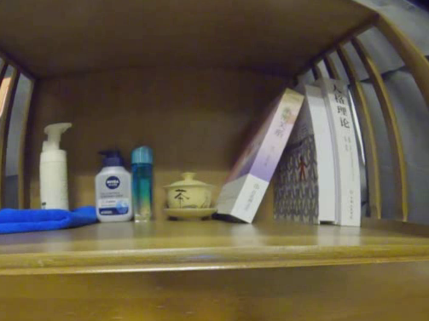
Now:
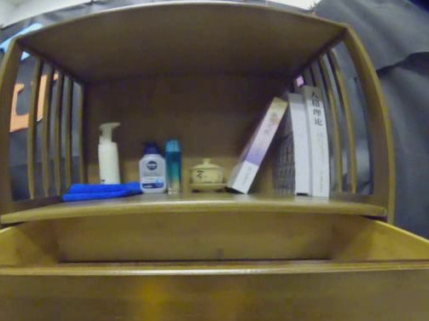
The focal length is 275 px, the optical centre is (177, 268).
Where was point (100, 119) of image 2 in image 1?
[48, 122]
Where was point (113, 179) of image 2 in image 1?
[59, 201]
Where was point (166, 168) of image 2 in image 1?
[132, 186]
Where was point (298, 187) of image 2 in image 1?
[321, 213]
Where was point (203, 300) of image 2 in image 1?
moved
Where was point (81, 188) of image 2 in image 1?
[10, 215]
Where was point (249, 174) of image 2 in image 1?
[255, 193]
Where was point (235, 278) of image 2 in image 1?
moved
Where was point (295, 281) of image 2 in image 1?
moved
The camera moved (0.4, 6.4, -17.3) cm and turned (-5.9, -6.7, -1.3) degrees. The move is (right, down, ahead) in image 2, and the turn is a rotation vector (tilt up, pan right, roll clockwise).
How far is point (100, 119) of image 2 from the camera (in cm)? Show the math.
Match in image 1: (48, 122)
Lens distortion: too large to triangulate
Estimated depth: about 57.5 cm
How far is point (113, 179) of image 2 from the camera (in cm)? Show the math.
Match in image 1: (59, 201)
Lens distortion: too large to triangulate
Estimated depth: about 56.2 cm
